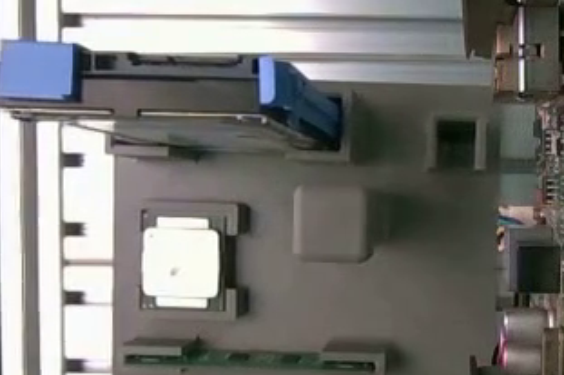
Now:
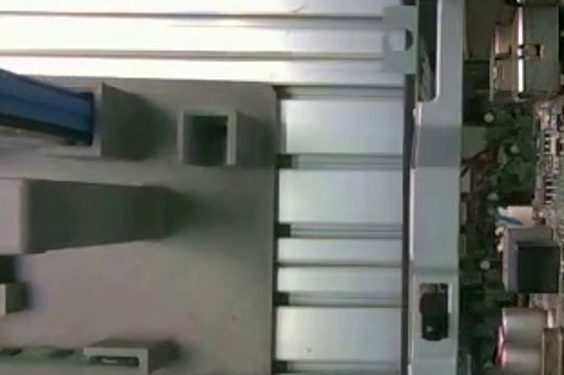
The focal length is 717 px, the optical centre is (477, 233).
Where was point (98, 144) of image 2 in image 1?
[347, 149]
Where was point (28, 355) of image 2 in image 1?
[258, 360]
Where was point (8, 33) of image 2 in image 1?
[229, 37]
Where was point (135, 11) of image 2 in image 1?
[357, 15]
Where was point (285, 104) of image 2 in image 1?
[508, 108]
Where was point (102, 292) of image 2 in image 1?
[325, 296]
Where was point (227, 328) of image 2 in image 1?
[450, 332]
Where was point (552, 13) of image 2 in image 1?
on the gripper
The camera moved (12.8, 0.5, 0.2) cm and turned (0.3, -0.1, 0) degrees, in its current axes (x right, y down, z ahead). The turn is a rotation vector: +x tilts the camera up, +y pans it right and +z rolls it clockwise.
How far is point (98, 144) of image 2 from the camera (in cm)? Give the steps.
Match in image 1: (347, 149)
Lens distortion: small
With the camera's turn undone = (347, 149) rotated by (-0.3, 0.1, 0) degrees = (348, 153)
Parallax in x = 348 - 98 = 250 px
Pixels from centre = 348 - 477 = -129 px
Depth = (focal length * move right - pixels from centre * move ahead) / parallax = (717 * 12.8 - (-129) * 0.2) / 250 = (9177.6 - (-25.8)) / 250 = 9203.4 / 250 = 36.8 cm
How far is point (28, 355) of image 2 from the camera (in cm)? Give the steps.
Match in image 1: (258, 360)
Lens distortion: too large to triangulate
Depth by eye ~ 39.0 cm
